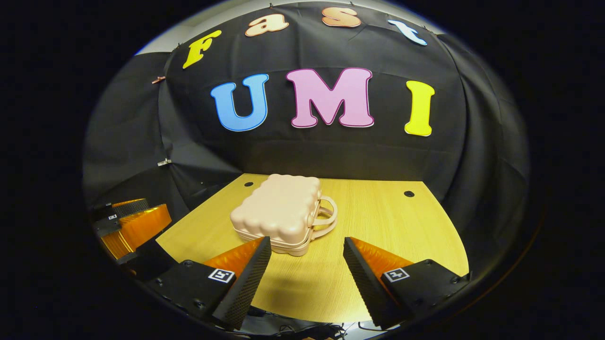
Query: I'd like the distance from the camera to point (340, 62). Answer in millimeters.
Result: Somewhere near 445 millimeters.
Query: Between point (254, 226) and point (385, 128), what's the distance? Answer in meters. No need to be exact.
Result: Just about 0.66 meters.
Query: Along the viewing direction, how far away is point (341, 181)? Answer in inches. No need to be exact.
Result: It's about 31 inches away.
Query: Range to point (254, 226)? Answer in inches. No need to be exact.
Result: 14 inches from the camera.
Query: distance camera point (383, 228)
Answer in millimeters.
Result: Somewhere near 445 millimeters.
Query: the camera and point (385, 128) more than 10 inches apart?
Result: Yep.
